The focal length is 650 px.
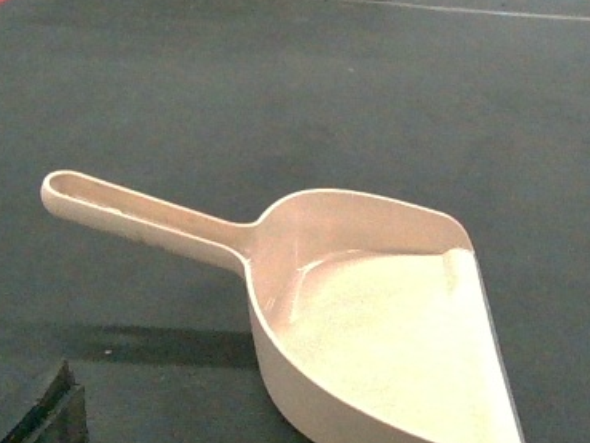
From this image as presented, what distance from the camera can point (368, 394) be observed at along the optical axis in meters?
0.378

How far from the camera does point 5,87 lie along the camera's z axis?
81.2cm

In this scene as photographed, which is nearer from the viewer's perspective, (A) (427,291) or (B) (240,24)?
(A) (427,291)

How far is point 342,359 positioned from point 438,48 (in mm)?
814

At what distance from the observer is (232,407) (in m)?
0.369

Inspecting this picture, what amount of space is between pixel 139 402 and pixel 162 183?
27.8cm

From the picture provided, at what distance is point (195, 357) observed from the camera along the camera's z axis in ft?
1.317

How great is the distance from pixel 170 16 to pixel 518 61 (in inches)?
24.46

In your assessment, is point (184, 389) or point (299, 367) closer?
point (299, 367)

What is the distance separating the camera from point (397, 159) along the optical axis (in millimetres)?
690

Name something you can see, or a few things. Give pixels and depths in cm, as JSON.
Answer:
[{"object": "tray", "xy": [384, 339], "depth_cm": 42.3}]

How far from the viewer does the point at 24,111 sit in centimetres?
74.5

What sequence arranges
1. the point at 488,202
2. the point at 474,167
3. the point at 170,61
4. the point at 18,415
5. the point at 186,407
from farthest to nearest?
1. the point at 170,61
2. the point at 474,167
3. the point at 488,202
4. the point at 186,407
5. the point at 18,415

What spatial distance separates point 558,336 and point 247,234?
0.742 ft

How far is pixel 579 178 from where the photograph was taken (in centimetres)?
67.8

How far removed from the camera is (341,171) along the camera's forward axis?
65.3 centimetres

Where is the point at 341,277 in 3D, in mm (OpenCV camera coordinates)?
(34, 42, 477)

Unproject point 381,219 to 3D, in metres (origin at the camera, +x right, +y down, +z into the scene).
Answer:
(0.067, -0.001, 0.501)
